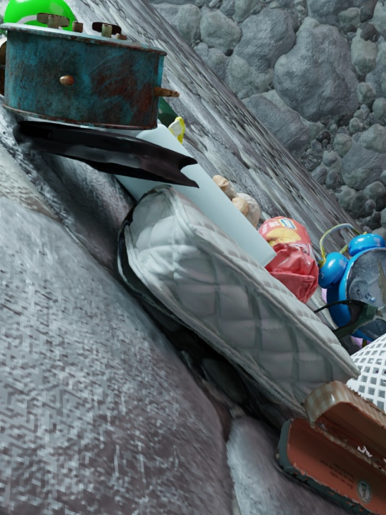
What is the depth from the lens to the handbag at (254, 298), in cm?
49.8
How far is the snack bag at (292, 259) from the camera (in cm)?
77.2
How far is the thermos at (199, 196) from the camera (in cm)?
60.2
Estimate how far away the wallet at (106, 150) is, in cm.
48.8
